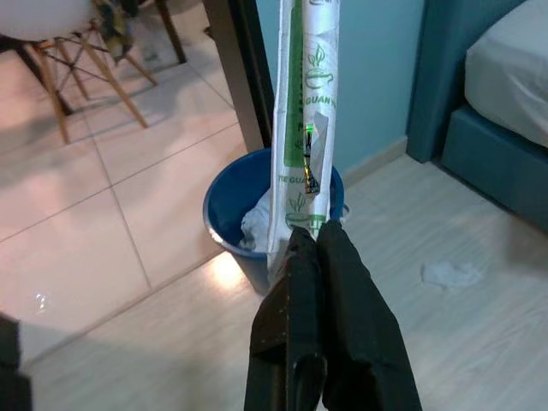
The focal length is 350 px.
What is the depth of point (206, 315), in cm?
86.0
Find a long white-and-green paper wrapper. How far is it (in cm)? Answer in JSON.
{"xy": [305, 119], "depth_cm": 12.3}
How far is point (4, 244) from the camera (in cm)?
113.1
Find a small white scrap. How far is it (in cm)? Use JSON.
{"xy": [451, 272], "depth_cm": 83.0}
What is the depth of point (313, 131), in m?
0.12
